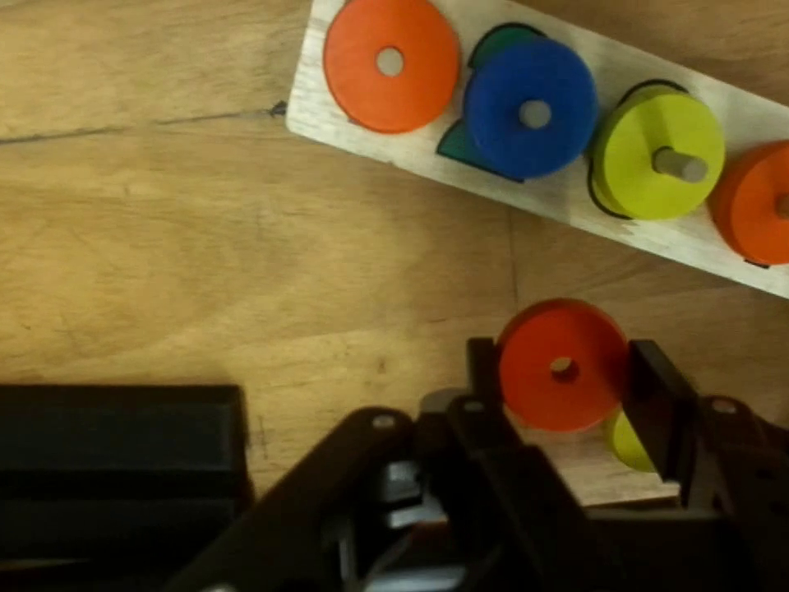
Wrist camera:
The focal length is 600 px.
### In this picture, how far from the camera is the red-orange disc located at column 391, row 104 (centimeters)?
16.5 centimeters

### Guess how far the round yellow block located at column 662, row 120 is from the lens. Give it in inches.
6.7 inches

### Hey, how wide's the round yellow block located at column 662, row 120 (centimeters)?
3.7 centimeters

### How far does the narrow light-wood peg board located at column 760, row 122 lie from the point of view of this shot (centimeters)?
18.0 centimeters

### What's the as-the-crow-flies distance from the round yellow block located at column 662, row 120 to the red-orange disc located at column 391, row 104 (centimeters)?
7.6 centimeters

